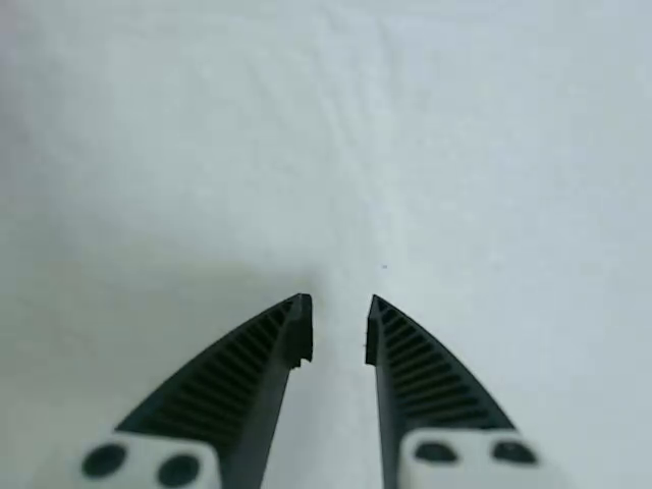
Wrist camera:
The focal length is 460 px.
Question: Which of pixel (179, 432) or pixel (202, 344) is the shorter distance from the camera? Answer in a sentence.
Answer: Pixel (179, 432) is closer.

Question: What distance separates pixel (73, 25) from the camera? [centimeters] Answer in a sentence.
Answer: Its depth is about 13.9 centimeters.

Question: How much distance separates the camera from pixel (603, 209)? [centimeters] Answer in a sentence.
Answer: It's 15.5 centimeters away.

Question: quick q: pixel (499, 442) farther from cam than pixel (568, 205)? Return a boolean.
Answer: False

Question: Is pixel (251, 149) out past 7 centimeters from the camera? Return a boolean.
Answer: True

Question: How far does pixel (568, 205) sit from pixel (603, 209)? [centimeters] Tell me briefly.
Answer: roughly 1.2 centimeters

